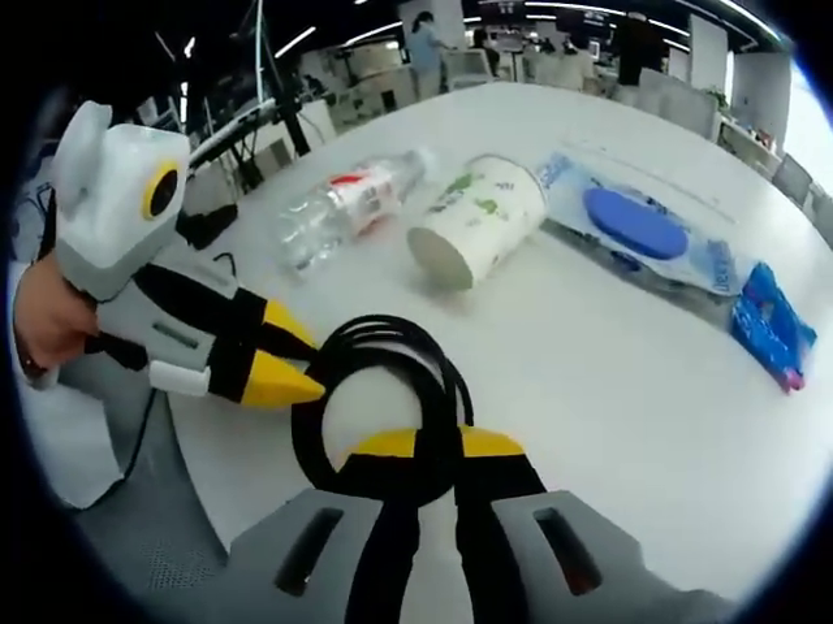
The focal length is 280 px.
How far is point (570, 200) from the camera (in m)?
0.22
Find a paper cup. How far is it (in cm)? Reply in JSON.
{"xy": [492, 204], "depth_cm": 15.1}
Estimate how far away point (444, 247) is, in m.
0.15
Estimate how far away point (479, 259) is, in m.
0.15
